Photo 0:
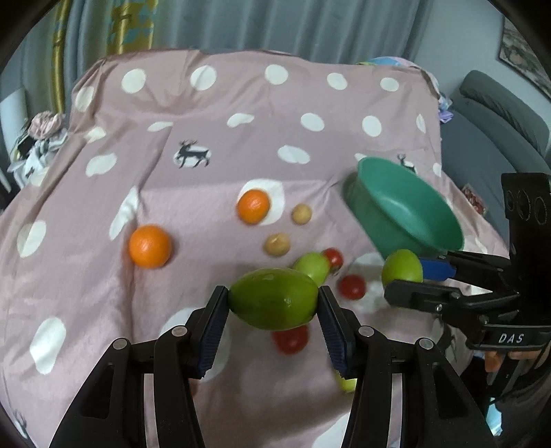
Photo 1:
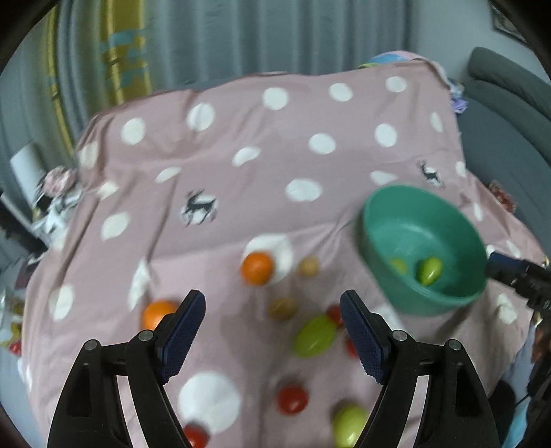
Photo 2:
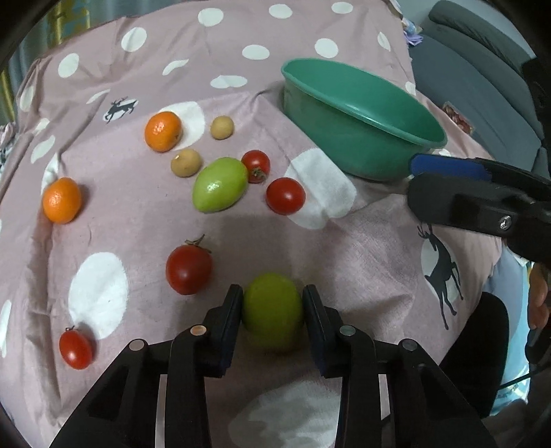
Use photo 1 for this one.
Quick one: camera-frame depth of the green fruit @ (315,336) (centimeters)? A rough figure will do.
19 centimetres
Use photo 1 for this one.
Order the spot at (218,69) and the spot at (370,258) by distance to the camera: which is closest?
the spot at (370,258)
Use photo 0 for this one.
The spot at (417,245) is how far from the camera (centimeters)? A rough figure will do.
20 centimetres
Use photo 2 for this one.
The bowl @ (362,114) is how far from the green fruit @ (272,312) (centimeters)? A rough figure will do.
15 centimetres
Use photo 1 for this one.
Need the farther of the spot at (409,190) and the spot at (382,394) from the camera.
the spot at (409,190)
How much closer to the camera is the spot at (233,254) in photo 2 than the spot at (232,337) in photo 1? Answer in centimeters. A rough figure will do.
7 centimetres
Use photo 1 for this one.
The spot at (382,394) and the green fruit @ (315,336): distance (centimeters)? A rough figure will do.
15 centimetres
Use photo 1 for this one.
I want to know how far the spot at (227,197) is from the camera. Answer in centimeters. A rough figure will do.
39 centimetres
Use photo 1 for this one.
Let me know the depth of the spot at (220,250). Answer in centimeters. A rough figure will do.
27 centimetres
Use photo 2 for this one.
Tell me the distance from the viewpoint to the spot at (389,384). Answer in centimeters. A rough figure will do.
6 centimetres
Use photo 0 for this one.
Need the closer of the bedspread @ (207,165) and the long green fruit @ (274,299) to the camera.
the long green fruit
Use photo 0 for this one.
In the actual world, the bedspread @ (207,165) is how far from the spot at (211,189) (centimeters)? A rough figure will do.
9 centimetres
